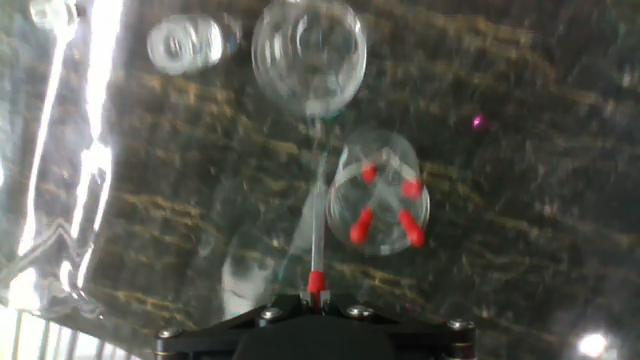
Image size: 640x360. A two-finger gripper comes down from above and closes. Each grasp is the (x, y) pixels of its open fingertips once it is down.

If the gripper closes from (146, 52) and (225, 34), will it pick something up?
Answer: Yes

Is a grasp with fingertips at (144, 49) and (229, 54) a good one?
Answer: Yes

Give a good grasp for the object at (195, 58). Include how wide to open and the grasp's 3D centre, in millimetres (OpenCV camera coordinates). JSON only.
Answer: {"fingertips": [[173, 9], [200, 78]], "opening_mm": 61, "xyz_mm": [-120, -115, 398]}

